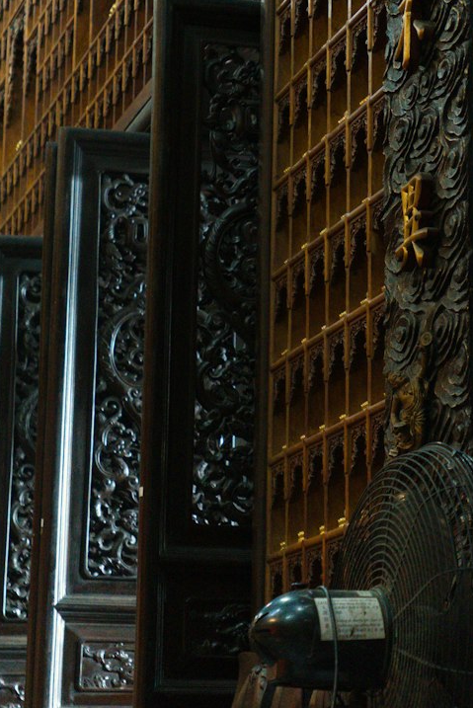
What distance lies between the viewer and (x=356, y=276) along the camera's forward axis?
5210 millimetres

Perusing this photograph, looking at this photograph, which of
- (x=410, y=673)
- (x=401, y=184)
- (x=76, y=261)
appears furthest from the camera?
(x=76, y=261)

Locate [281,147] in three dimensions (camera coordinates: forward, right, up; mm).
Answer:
(5995, 133, 606)

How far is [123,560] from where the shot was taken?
25.8 ft

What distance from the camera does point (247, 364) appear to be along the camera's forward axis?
21.5 feet

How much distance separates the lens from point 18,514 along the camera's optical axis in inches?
380

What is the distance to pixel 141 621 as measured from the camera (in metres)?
6.20

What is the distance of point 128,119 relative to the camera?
8.21 metres

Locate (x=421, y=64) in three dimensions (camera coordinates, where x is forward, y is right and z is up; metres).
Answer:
(4.72, 0.43, 0.67)

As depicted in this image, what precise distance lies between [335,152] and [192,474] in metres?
1.37

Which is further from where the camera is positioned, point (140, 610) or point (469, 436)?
point (140, 610)

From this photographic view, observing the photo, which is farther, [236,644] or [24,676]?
[24,676]

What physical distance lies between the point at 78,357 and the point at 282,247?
2.11m

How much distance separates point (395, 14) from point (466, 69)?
47 centimetres

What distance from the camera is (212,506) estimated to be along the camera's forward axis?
6.40 m

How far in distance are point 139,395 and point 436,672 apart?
434 centimetres

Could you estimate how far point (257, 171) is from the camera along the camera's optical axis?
6.64 m

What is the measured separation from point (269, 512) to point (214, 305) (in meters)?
0.90

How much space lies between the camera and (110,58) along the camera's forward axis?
8675 millimetres

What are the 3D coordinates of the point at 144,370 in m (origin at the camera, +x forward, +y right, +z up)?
(6.35, -0.28, -0.05)

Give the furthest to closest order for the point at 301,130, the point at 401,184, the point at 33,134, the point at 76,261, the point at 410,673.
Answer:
the point at 33,134 > the point at 76,261 > the point at 301,130 > the point at 401,184 > the point at 410,673

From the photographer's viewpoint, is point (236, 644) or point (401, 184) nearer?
point (401, 184)

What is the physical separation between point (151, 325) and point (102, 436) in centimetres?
159
